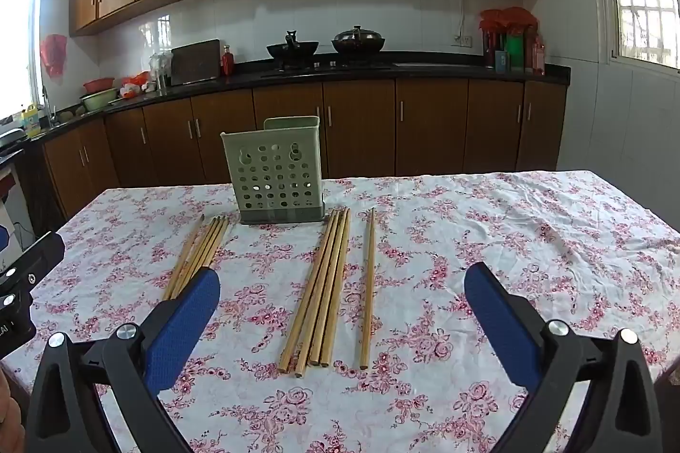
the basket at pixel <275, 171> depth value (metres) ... 0.38
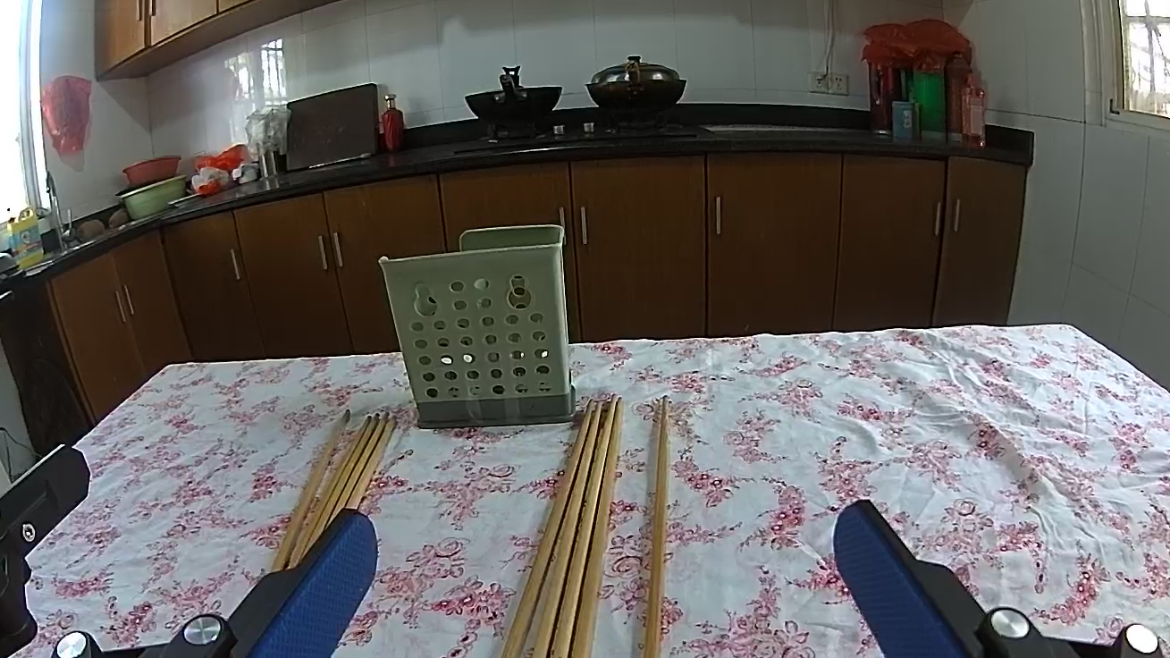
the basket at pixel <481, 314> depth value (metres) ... 0.37
